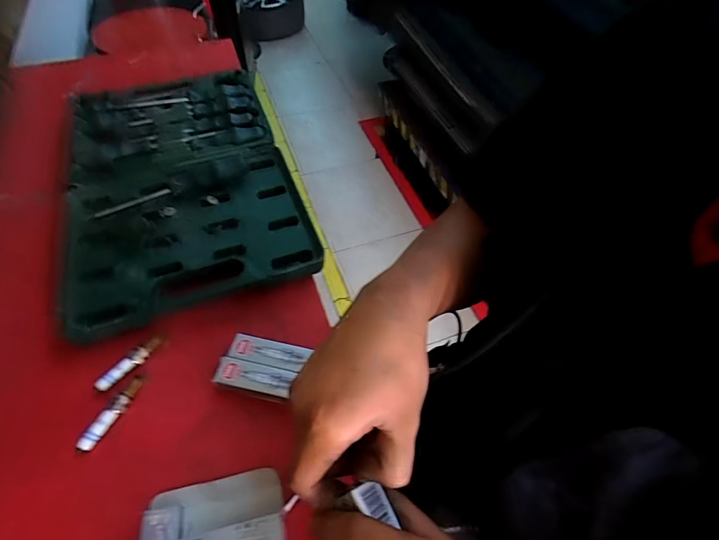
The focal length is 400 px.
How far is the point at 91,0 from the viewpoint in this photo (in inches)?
56.73

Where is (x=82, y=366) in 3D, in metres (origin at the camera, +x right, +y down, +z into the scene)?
(-0.269, 0.094, 0.390)

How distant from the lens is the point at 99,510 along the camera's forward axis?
0.32 meters

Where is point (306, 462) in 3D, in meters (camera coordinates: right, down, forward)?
(-0.031, 0.112, 0.234)

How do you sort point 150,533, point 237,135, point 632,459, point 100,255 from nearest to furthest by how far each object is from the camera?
point 632,459
point 150,533
point 100,255
point 237,135

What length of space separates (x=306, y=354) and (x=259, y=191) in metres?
0.23

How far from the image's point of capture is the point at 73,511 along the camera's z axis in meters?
0.32

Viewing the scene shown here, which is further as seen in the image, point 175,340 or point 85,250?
point 85,250

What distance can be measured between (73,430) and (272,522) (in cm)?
20.5

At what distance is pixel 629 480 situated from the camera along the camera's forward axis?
9.13 inches

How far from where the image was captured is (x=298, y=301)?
1.423 ft

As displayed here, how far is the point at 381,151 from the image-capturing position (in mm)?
2567

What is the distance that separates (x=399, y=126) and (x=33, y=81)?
2031 mm

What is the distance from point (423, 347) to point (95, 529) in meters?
0.30

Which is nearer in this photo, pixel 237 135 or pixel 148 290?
pixel 148 290

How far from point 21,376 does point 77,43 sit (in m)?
1.45

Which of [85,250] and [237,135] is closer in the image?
[85,250]

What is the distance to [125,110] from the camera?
0.58 meters

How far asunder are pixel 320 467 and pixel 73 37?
66.25 inches

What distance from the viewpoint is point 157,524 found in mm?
293

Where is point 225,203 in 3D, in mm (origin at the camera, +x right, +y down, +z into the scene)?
(-164, -82, 491)

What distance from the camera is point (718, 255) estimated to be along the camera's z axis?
0.18 meters

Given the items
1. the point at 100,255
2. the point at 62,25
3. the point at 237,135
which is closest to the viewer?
the point at 100,255
